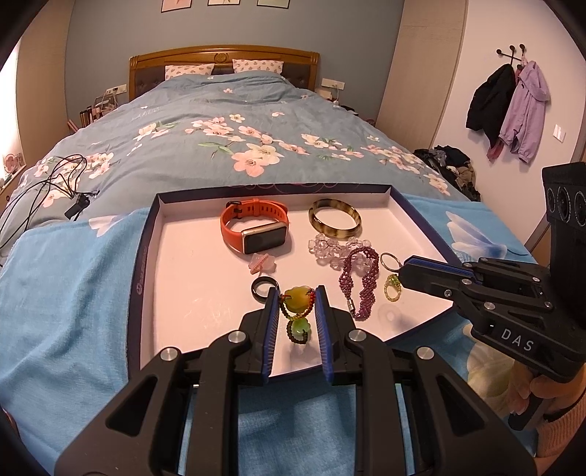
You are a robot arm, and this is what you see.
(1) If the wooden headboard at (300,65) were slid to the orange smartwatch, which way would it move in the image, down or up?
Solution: Down
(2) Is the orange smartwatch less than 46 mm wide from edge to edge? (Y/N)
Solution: N
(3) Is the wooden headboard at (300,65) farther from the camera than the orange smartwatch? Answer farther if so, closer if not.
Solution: Farther
